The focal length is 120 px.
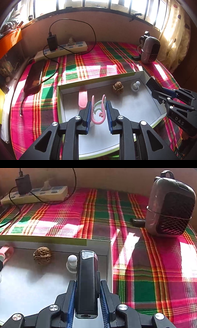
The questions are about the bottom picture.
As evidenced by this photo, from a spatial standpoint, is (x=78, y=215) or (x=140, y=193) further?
(x=140, y=193)

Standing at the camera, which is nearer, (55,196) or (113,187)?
(55,196)

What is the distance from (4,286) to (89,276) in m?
0.153

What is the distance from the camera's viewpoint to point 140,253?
0.220 m

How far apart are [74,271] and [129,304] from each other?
0.094 m

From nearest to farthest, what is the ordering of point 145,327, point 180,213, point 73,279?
point 145,327 < point 73,279 < point 180,213

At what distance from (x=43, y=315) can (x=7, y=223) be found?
310 mm

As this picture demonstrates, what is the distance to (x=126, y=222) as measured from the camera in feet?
0.942

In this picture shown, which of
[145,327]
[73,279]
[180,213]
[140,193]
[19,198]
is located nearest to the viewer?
[145,327]

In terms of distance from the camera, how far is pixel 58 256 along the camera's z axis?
0.196 meters

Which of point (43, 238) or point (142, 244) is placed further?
point (142, 244)

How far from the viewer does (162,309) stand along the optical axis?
0.148 m

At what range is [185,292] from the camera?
0.554 feet

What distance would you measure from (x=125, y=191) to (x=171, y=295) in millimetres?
392

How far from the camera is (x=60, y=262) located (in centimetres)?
18.9

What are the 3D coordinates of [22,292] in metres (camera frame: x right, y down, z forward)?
(-0.112, 0.066, 0.147)

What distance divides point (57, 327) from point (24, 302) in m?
0.117

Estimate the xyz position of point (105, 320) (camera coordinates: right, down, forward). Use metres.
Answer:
(0.006, 0.047, 0.070)

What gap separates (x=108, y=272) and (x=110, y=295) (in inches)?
3.15

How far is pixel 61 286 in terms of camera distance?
0.163 meters

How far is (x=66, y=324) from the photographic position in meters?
0.061

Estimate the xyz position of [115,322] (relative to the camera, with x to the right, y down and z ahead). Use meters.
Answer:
(0.011, 0.046, 0.065)

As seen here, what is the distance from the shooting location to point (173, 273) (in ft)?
0.637
